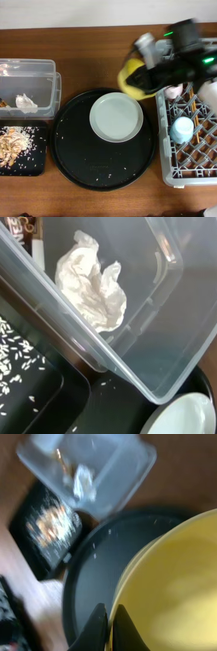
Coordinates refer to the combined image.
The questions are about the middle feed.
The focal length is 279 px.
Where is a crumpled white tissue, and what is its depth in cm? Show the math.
Location: (92, 278)
Opposite edges: (65, 254), (124, 313)
Apparent size = sqrt((124 - 65)^2 + (313 - 254)^2) = 83 px
Real size ≈ 7.4 cm
Depth = focal length * real size / apparent size = 279 * 7.4 / 83 = 24.9 cm
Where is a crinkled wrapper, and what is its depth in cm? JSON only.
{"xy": [21, 218], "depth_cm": 21.6}
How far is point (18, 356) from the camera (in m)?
0.27
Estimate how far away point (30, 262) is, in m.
0.16
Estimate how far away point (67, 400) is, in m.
0.30
